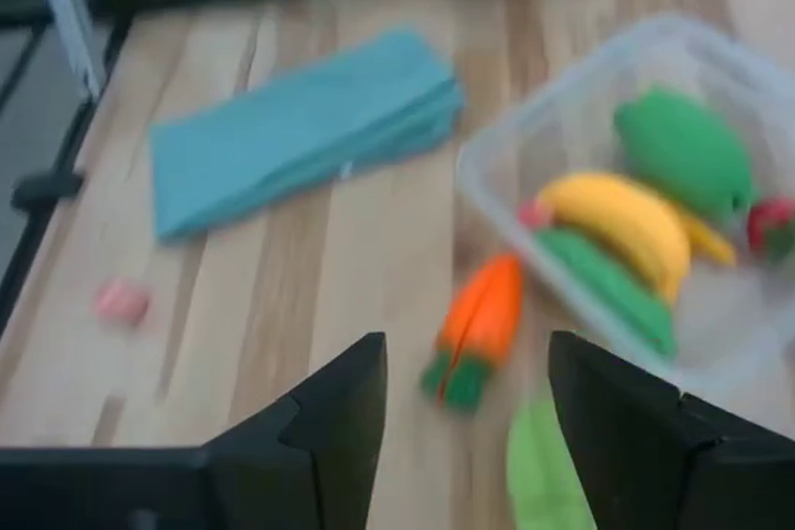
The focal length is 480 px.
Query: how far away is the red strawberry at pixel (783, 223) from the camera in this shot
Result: The camera sees the red strawberry at pixel (783, 223) at a depth of 25.0 centimeters.
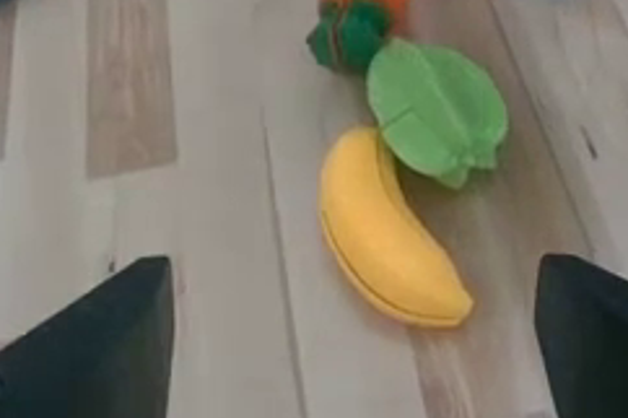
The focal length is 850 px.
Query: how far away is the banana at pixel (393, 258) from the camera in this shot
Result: The camera sees the banana at pixel (393, 258) at a depth of 31.9 centimeters.
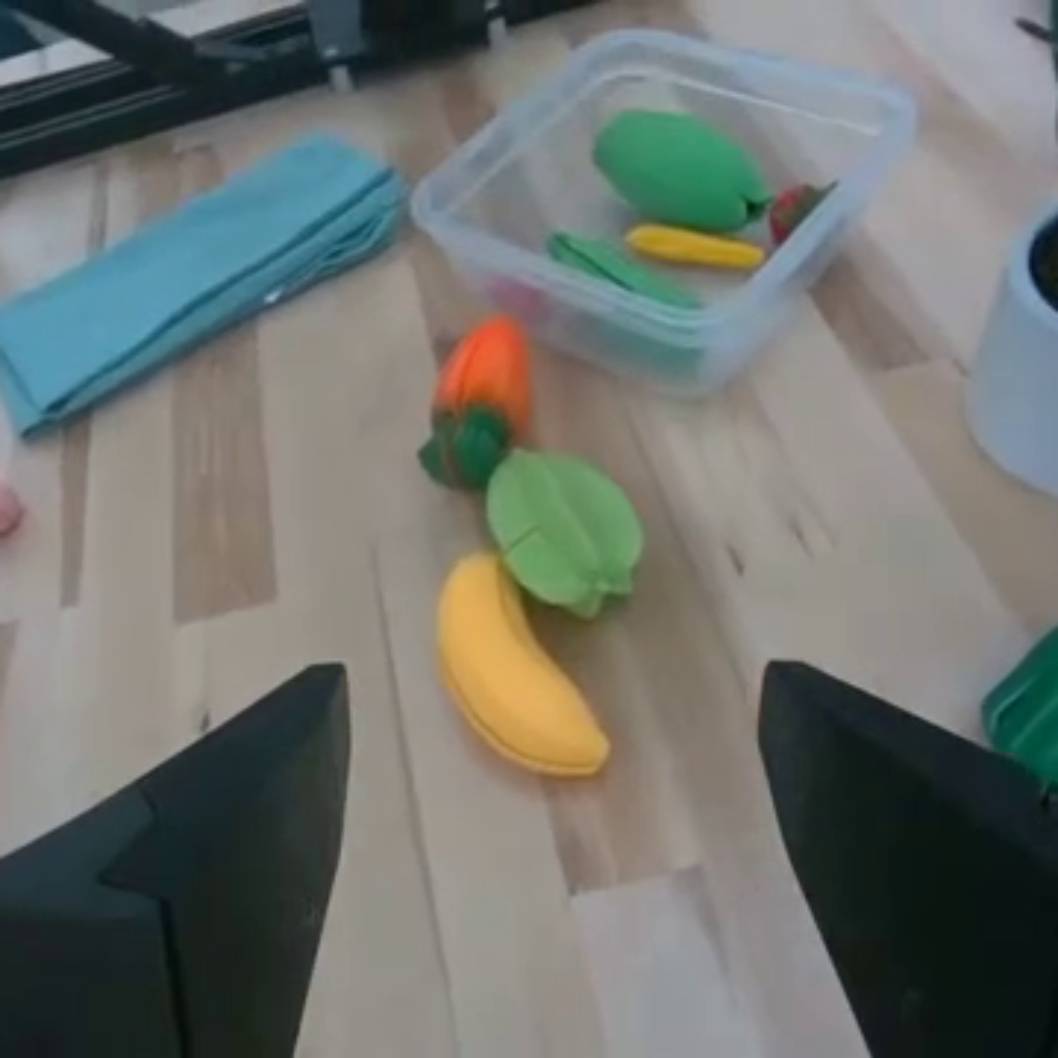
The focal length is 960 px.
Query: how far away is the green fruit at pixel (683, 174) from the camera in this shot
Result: The camera sees the green fruit at pixel (683, 174) at a depth of 44.9 centimeters.
